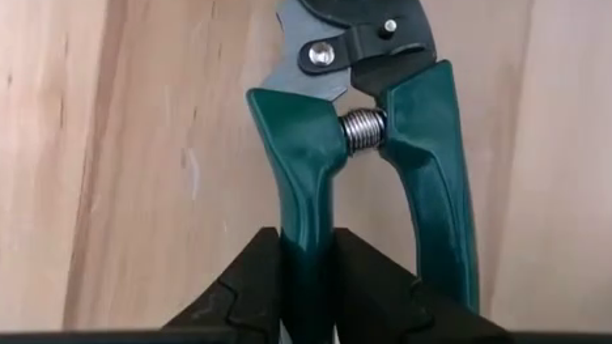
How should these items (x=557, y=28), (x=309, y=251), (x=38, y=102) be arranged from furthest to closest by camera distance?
(x=557, y=28)
(x=38, y=102)
(x=309, y=251)

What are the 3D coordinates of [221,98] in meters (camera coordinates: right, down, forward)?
(-0.025, -0.022, 0.124)

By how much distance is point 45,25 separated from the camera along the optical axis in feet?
0.38

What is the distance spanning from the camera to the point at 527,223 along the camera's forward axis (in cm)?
13.7

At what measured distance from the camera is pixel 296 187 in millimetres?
94

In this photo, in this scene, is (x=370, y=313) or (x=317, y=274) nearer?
(x=370, y=313)

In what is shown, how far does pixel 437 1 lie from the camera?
13.5cm

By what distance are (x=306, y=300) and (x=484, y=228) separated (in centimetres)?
7.0

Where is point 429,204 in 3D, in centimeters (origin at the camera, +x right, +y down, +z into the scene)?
(2.8, 0.8, 10.0)

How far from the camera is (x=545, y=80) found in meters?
0.14

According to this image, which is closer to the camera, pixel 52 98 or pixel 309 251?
pixel 309 251

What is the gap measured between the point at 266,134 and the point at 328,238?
0.090ft

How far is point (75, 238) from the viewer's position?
11.6 centimetres

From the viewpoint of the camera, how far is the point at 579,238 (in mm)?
140

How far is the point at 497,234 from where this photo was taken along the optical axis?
135 millimetres

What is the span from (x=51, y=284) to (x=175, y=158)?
0.167 feet

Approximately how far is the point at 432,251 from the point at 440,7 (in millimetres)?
78

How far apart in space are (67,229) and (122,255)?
1.7cm

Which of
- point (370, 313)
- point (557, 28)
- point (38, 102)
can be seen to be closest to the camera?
point (370, 313)

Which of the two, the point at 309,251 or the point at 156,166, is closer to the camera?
the point at 309,251

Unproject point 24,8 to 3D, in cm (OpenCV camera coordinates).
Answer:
(-8.2, -4.8, 11.6)

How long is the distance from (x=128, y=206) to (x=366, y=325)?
0.08 meters

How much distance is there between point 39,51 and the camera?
0.12 meters
